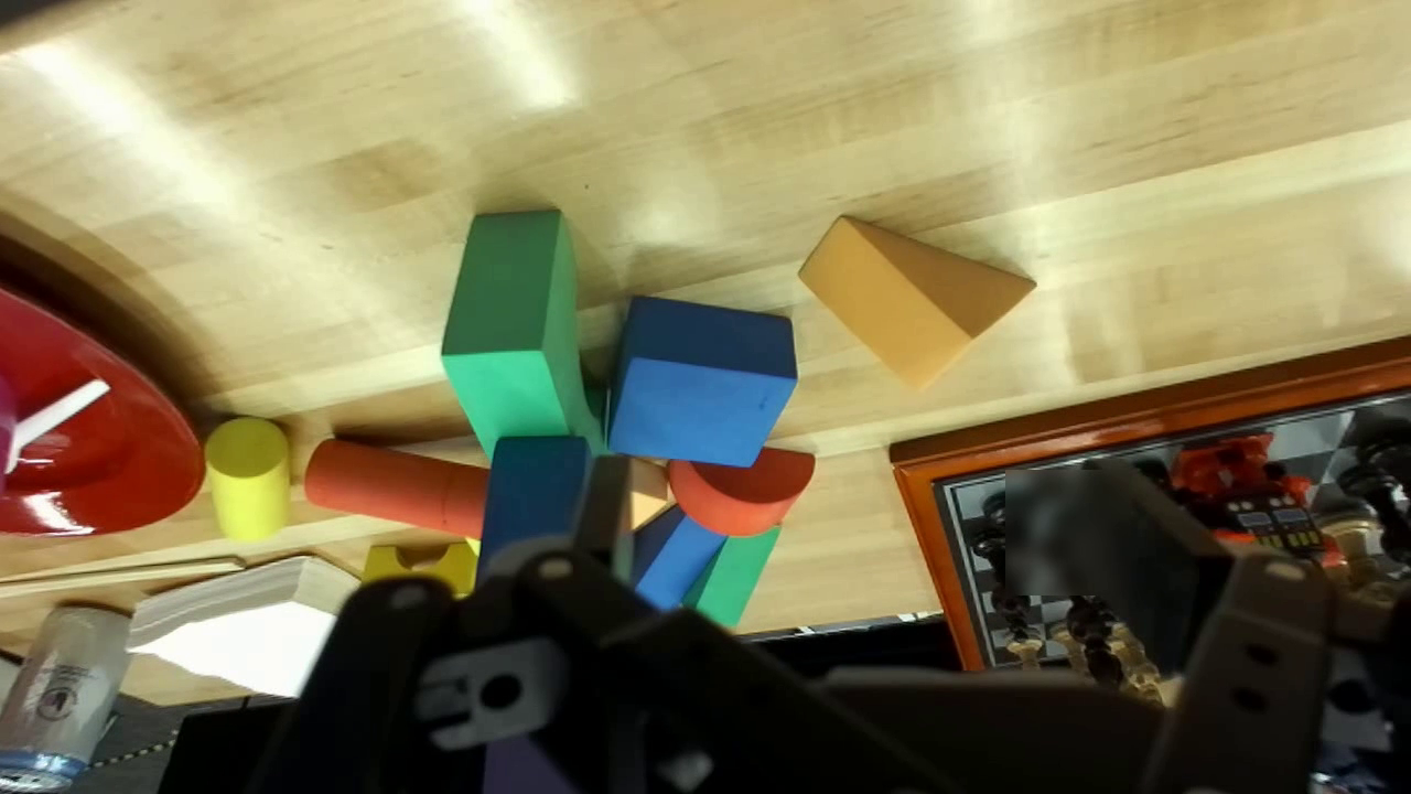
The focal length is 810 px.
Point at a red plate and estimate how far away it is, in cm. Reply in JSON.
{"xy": [110, 472], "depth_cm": 44.4}
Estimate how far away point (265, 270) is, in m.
0.347
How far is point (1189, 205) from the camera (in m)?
0.329
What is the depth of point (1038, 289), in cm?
36.6
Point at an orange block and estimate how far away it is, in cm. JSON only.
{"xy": [918, 299], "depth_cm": 32.1}
